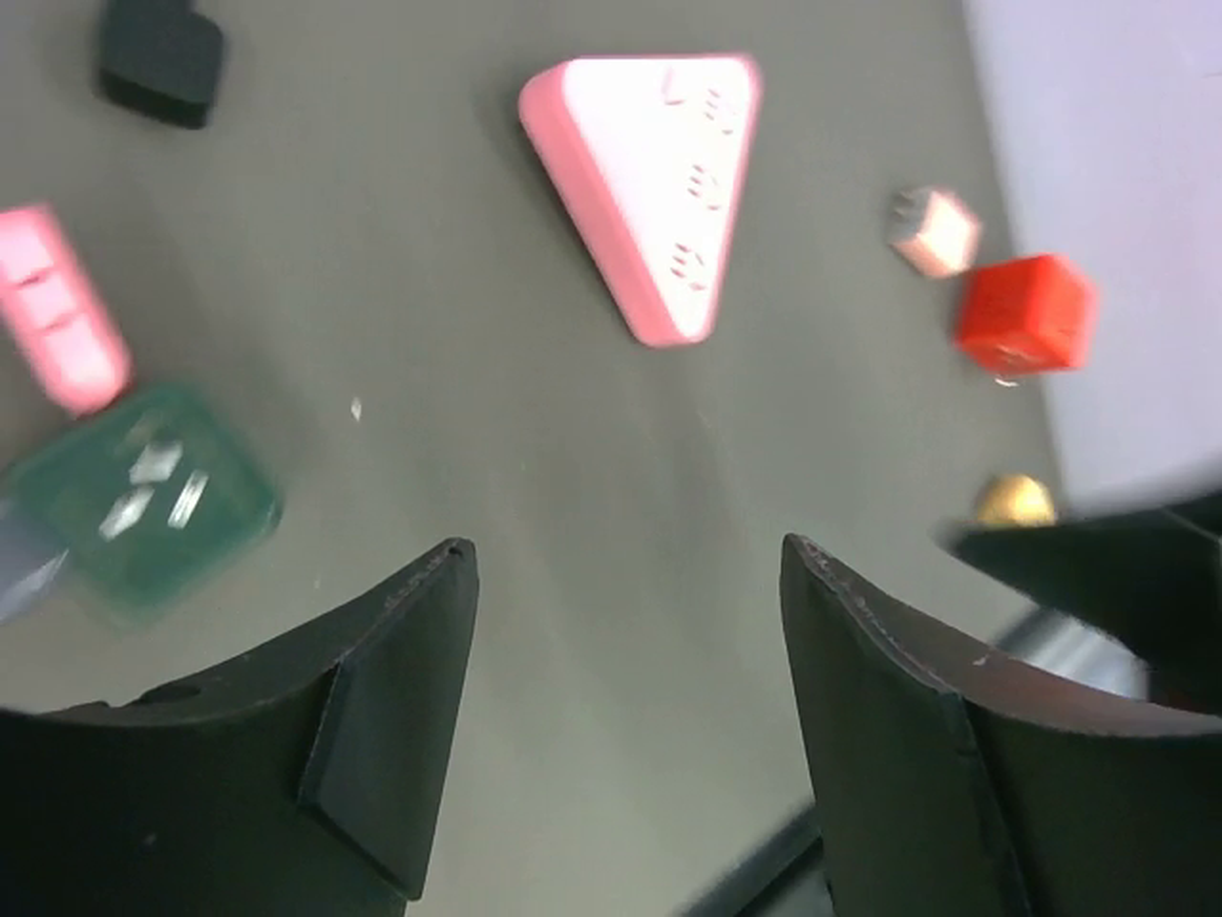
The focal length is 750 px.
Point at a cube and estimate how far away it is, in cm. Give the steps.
Position in the image: (1028, 306)
Edges: (1026, 258), (1026, 373)
Size in pixels = 373 − 258 = 115 px
Real size ≈ 7.8 cm
Depth = focal length × real size ÷ size in pixels = 750 × 7.8 ÷ 115 = 50.9 cm
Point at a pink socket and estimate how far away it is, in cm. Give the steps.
Position in the image: (62, 325)
Edges: (12, 333), (92, 289)
Size in pixels = √((92 − 12)² + (333 − 289)²) = 91 px
Real size ≈ 2.3 cm
Depth = focal length × real size ÷ size in pixels = 750 × 2.3 ÷ 91 = 19.0 cm
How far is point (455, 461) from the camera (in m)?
0.324
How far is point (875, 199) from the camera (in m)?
0.470
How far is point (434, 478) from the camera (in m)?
0.319
